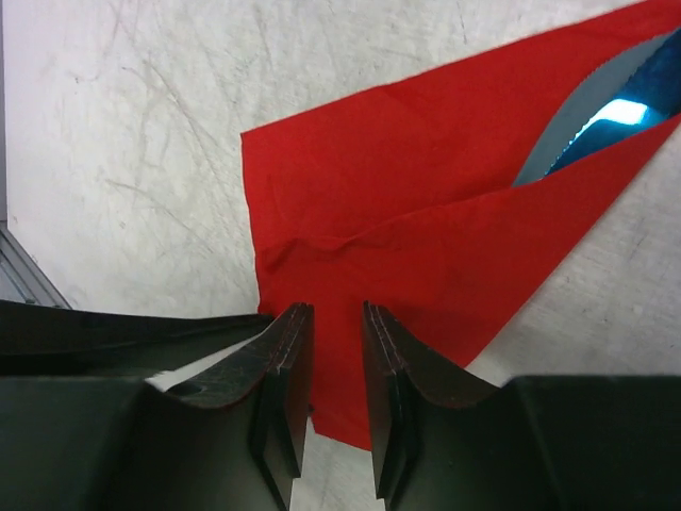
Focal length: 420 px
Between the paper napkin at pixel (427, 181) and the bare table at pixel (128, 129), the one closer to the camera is the paper napkin.
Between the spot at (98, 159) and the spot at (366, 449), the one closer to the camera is the spot at (366, 449).
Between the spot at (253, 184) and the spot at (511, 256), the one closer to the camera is the spot at (511, 256).
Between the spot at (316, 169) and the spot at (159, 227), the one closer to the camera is the spot at (316, 169).
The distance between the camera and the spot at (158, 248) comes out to 32 centimeters.
